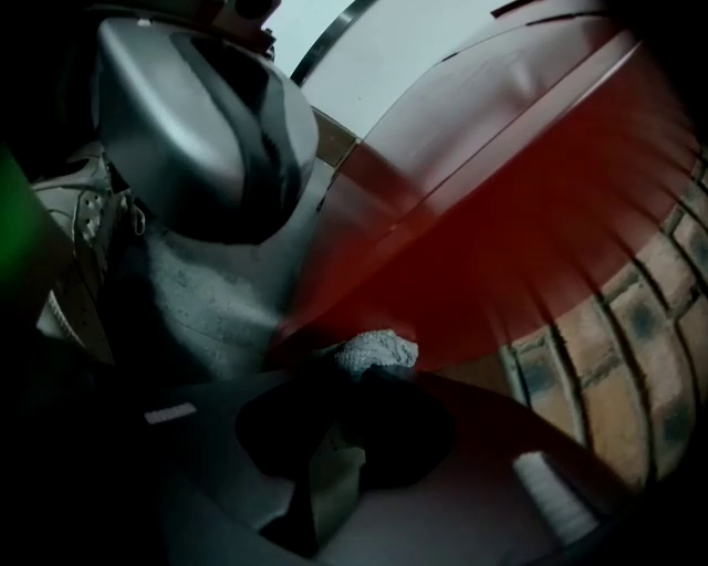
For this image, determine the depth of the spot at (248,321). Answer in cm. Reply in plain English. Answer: The spot at (248,321) has a depth from the camera of 14.7 cm.
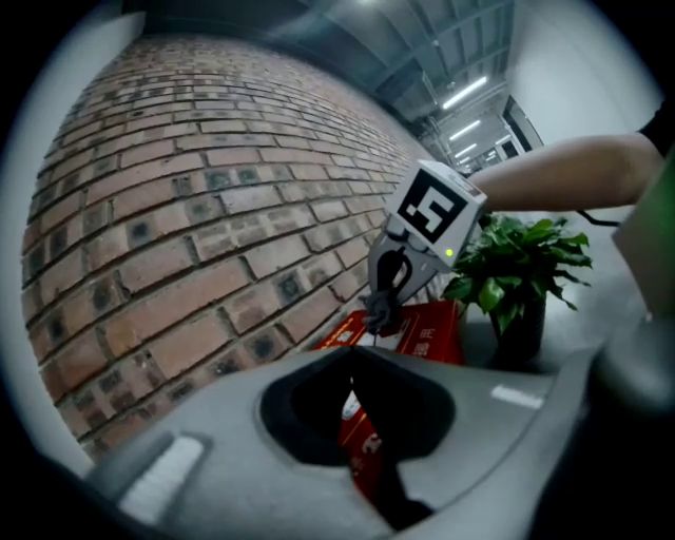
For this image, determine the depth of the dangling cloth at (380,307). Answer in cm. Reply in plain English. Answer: The dangling cloth at (380,307) has a depth from the camera of 21.3 cm.
